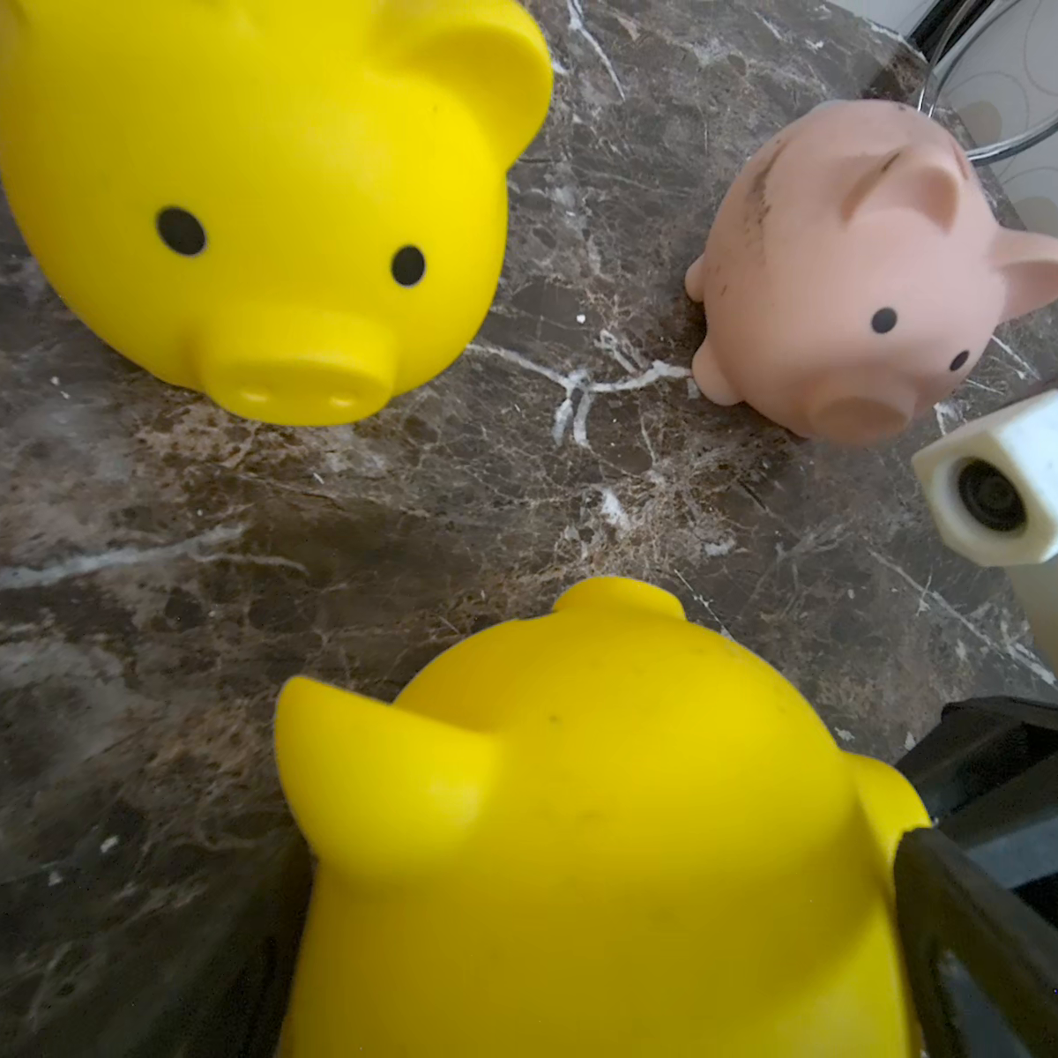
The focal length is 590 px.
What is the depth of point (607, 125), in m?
0.291
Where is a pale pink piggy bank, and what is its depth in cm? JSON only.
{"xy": [860, 273], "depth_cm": 18.5}
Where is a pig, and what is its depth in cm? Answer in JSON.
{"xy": [254, 160], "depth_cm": 9.6}
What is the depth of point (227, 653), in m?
0.144
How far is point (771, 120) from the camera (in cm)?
37.4
